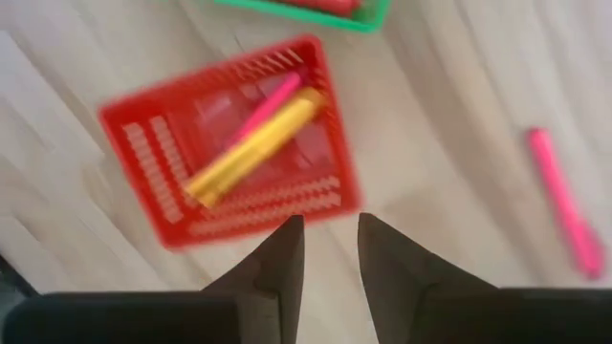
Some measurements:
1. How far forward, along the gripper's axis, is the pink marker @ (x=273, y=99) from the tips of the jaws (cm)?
Roughly 13.5 centimetres ahead of the tips.
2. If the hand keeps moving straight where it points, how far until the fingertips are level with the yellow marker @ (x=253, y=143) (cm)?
13.3 centimetres more.
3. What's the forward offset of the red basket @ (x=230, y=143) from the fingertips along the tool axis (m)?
Approximately 0.147 metres.
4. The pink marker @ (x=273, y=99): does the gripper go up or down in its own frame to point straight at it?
Shift up.
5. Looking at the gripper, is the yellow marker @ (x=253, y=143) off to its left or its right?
Left, no doubt.
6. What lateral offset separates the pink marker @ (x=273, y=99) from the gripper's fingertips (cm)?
For the pink marker @ (x=273, y=99): 3.3 centimetres left.
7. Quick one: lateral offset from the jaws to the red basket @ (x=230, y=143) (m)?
Probably 0.069 metres left.
